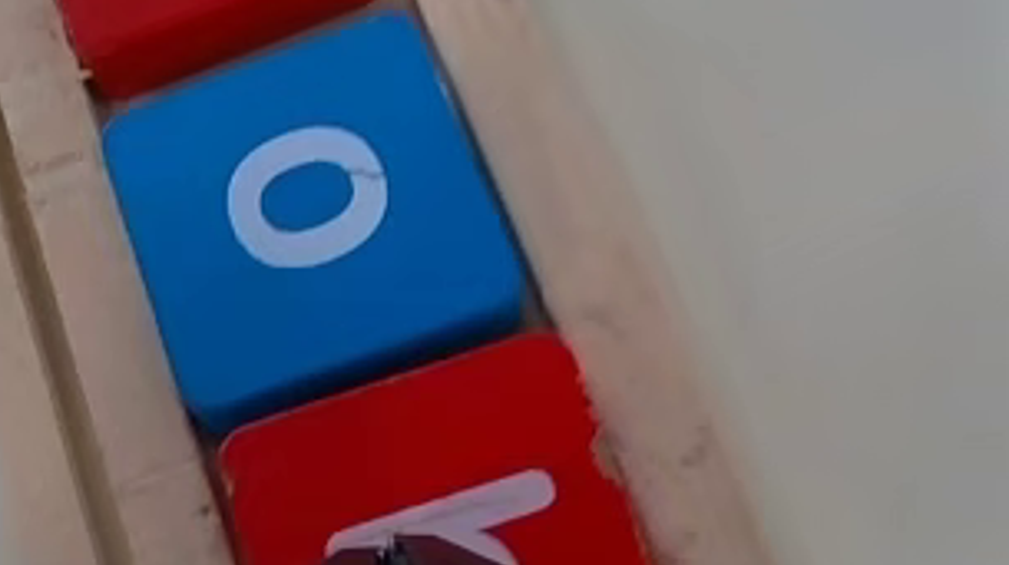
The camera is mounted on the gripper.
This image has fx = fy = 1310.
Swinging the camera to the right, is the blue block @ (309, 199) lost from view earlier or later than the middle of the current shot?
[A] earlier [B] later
A
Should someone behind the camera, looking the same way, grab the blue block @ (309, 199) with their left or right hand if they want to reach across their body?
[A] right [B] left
A
